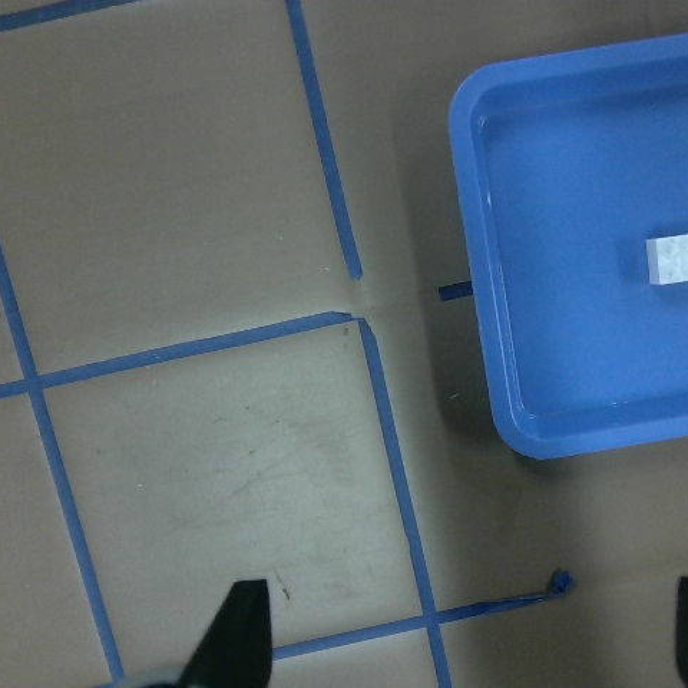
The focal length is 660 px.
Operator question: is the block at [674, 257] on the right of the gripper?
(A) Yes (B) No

(A) Yes

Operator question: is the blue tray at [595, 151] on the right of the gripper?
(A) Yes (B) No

(A) Yes

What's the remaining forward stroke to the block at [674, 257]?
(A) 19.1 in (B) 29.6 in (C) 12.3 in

(C) 12.3 in

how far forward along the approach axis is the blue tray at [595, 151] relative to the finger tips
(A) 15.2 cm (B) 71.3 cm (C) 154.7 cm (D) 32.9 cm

(D) 32.9 cm

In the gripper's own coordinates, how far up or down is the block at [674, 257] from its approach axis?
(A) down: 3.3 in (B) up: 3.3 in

(B) up: 3.3 in

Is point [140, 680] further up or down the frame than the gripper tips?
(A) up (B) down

(B) down

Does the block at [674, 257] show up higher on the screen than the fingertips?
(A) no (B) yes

(B) yes

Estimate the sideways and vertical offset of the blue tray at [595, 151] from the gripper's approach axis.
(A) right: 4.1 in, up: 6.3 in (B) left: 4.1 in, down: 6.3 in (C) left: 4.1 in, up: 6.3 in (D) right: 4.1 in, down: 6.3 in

(A) right: 4.1 in, up: 6.3 in

